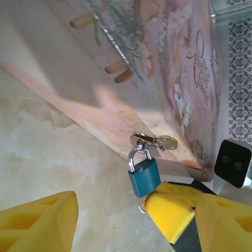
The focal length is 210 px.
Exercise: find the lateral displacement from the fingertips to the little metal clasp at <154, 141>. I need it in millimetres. right: 13
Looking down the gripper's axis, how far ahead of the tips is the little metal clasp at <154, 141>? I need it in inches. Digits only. 2.5
